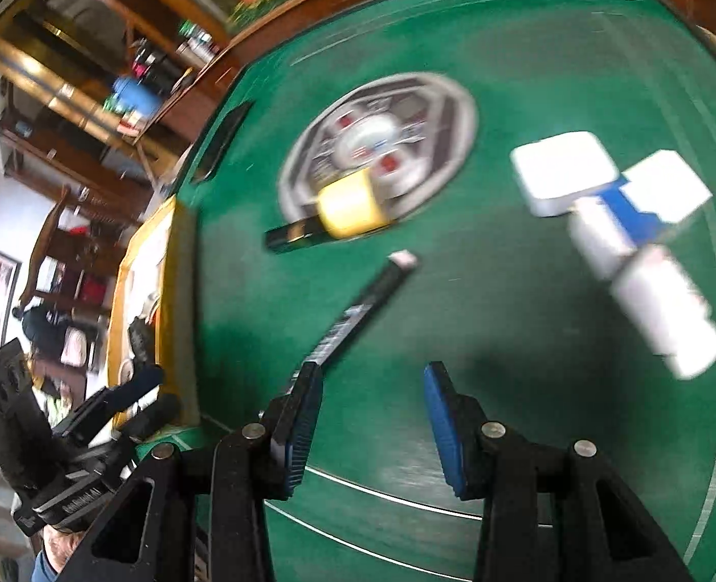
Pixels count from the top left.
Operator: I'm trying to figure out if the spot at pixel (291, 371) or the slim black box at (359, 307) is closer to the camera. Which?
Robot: The slim black box at (359, 307).
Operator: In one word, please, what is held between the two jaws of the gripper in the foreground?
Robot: Nothing
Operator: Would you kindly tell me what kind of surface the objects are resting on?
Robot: They are resting on a green tabletop with thin pale lines.
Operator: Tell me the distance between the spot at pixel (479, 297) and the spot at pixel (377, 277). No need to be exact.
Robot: About 6 cm.
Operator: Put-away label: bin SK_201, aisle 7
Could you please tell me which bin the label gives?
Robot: Bin SK_201
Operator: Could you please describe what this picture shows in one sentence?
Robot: A black robotic gripper is open over a table with a dark stick-like item, a yellow and black object and some white items on it, with a cluttered room in the background.
